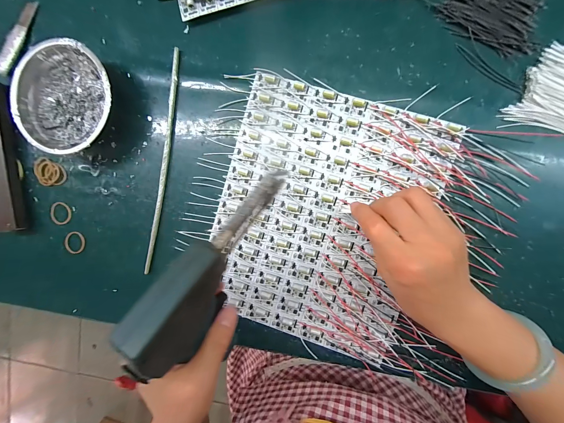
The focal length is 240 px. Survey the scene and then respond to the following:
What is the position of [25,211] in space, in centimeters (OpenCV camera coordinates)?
(-35.3, -0.1, 33.6)

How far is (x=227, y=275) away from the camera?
0.31 meters

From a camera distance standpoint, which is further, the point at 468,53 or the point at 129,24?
the point at 129,24

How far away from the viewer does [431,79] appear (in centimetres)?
26.7

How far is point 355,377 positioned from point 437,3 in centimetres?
44.2

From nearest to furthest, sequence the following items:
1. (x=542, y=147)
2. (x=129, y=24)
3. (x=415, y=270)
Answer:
(x=415, y=270) → (x=542, y=147) → (x=129, y=24)

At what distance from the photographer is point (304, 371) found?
327 millimetres

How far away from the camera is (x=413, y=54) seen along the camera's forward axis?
0.879ft

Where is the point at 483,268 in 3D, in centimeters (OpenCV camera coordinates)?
(22.2, 6.3, 26.8)

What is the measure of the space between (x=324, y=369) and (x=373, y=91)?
0.35 metres

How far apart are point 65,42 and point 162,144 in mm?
145

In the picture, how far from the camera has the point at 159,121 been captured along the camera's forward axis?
1.008ft

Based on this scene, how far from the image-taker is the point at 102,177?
0.32 metres

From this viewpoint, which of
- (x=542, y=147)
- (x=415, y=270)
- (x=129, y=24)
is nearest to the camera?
(x=415, y=270)

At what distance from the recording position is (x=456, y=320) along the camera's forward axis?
0.20 m

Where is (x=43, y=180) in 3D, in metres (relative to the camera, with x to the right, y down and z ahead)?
(-0.322, -0.042, 0.328)

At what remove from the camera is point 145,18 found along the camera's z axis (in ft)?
0.98

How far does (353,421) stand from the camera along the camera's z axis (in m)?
0.22

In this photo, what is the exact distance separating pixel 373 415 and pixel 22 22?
23.75 inches

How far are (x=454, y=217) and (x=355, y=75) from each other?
19.2cm

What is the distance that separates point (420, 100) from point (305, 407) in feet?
1.11

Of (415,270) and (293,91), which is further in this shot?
(293,91)

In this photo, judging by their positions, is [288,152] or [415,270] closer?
[415,270]
